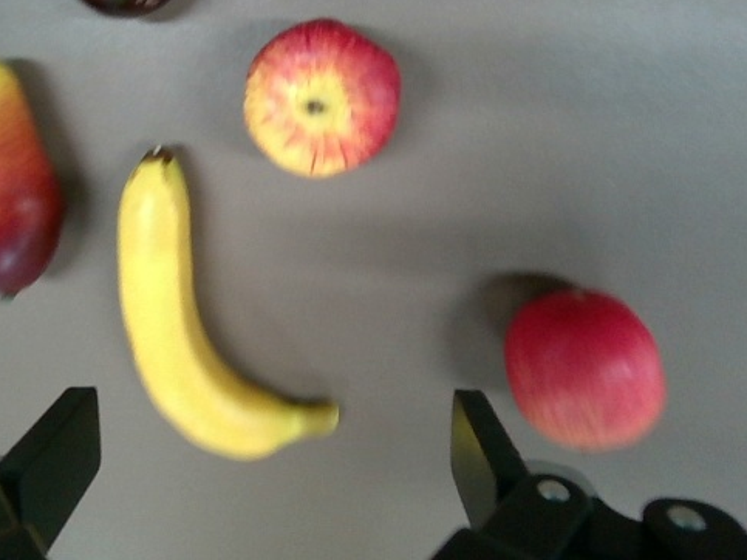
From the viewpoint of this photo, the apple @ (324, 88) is 25.5cm away.
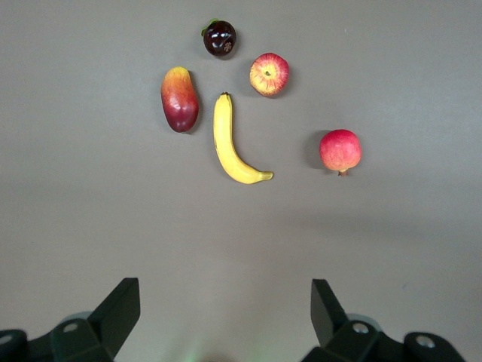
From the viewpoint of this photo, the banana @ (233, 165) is 57.5cm away.
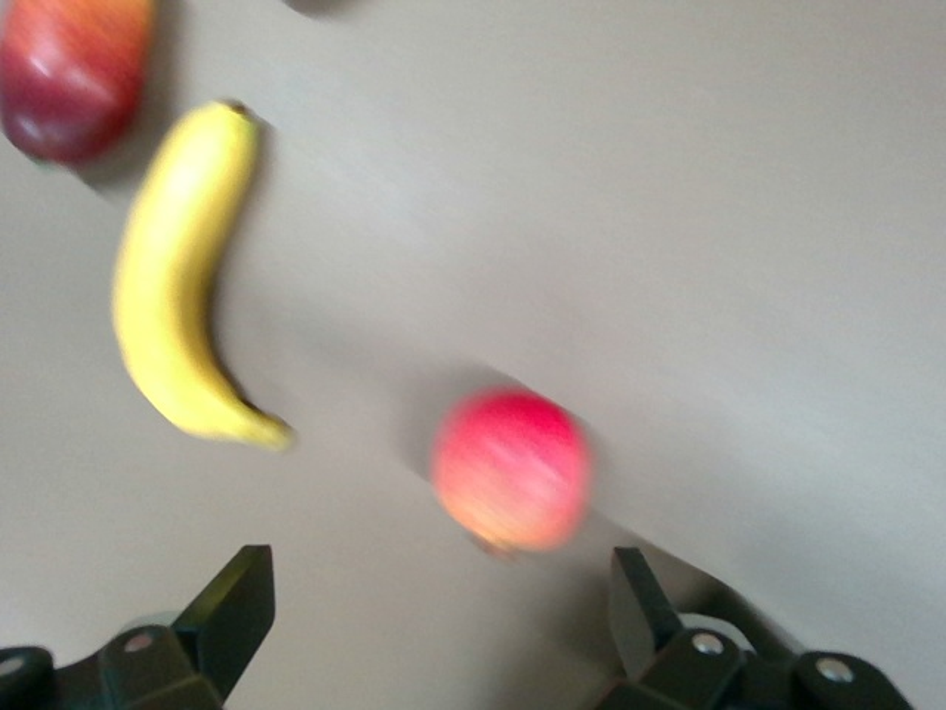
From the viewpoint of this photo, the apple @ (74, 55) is 28.3cm away.
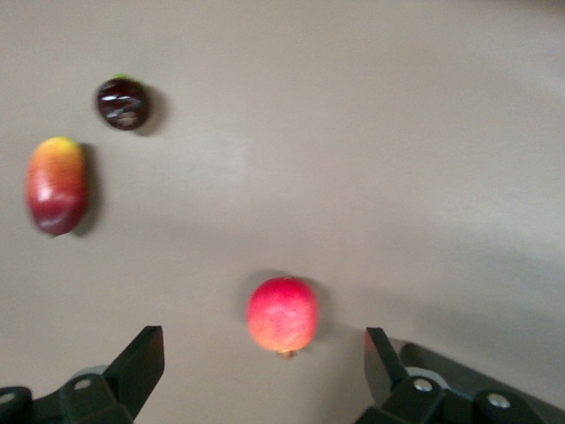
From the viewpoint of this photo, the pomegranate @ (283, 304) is 34.1cm away.
